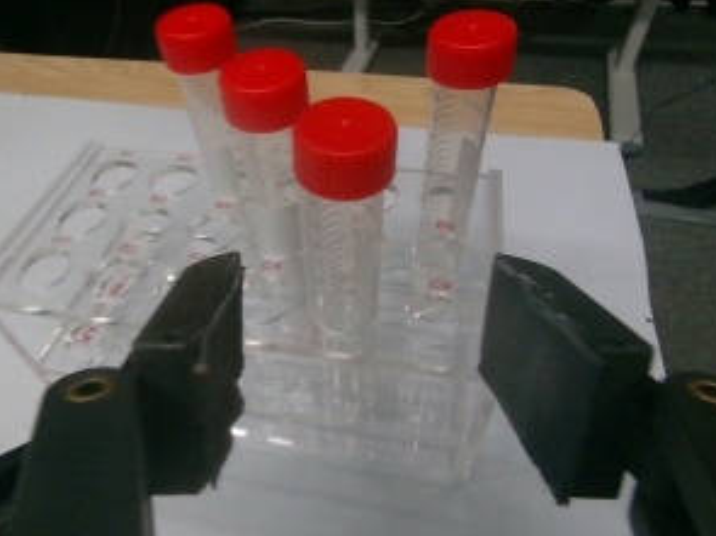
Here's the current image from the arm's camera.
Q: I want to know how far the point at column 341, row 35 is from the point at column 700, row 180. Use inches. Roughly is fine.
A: 45 inches.
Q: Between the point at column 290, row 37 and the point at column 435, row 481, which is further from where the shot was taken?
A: The point at column 290, row 37.
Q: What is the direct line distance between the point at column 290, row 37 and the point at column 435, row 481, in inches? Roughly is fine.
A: 73 inches.
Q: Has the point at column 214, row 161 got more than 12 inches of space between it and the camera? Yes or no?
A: No.
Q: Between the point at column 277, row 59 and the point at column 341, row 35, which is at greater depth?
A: The point at column 341, row 35.
